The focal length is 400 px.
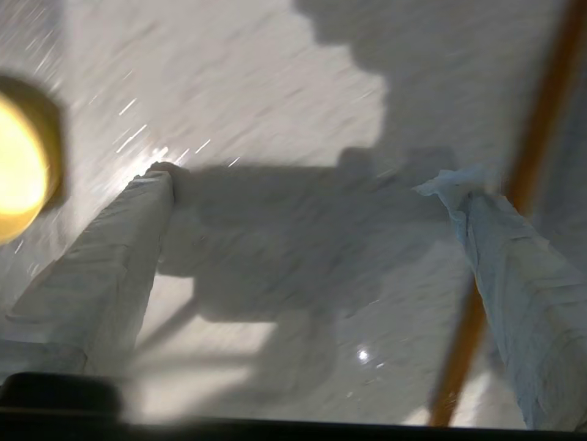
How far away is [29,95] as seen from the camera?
10.54 inches

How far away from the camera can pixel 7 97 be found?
270 mm

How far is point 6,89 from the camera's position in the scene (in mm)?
270

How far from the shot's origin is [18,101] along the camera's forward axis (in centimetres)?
27.0
